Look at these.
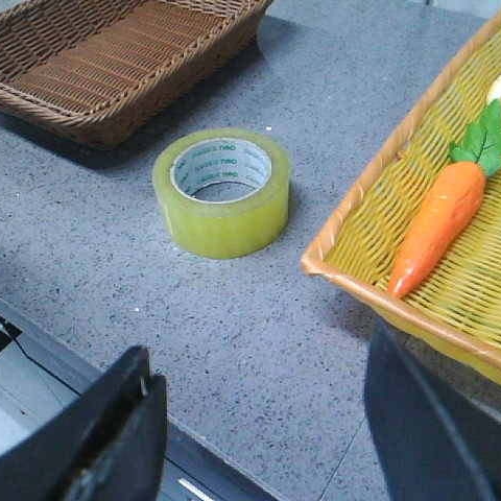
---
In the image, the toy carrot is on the right.
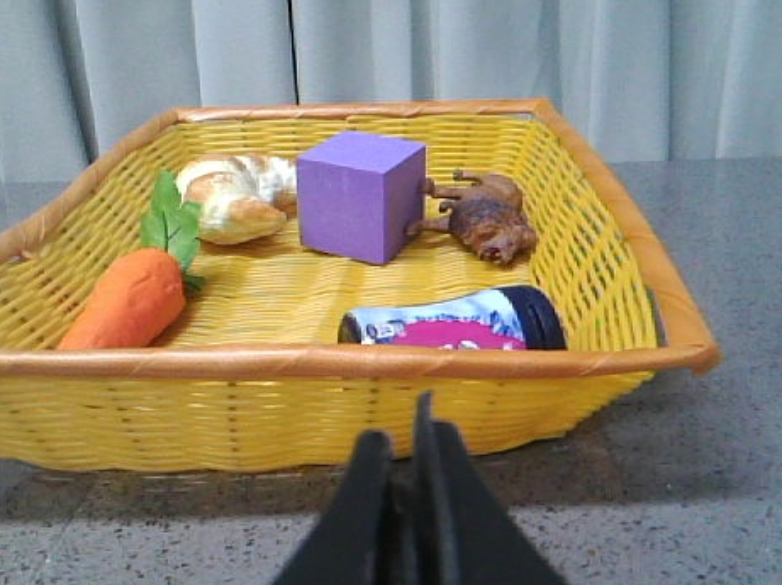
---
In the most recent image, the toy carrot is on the left.
